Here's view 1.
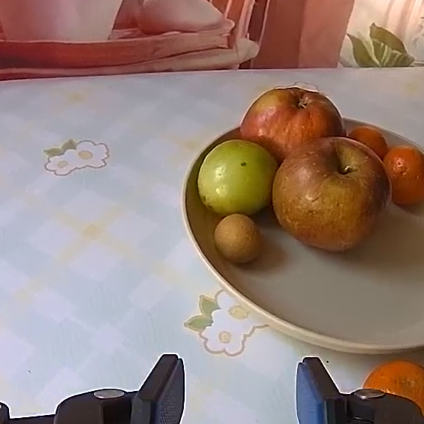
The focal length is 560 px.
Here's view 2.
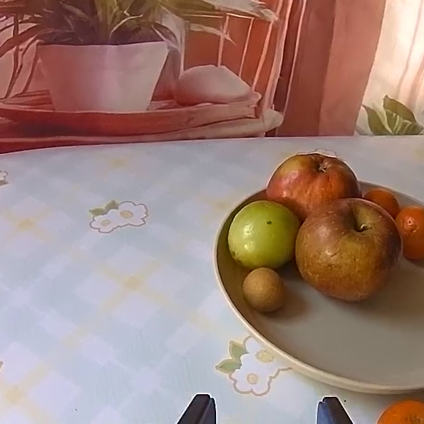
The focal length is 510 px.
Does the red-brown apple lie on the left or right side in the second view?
Right
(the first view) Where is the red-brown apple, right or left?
Right
